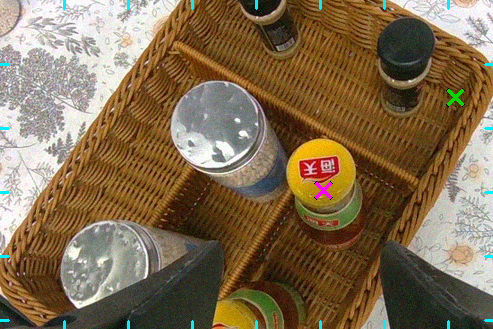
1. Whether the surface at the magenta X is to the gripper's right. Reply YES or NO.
YES
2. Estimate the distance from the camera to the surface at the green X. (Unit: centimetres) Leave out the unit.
36.9
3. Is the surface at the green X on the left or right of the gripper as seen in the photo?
right
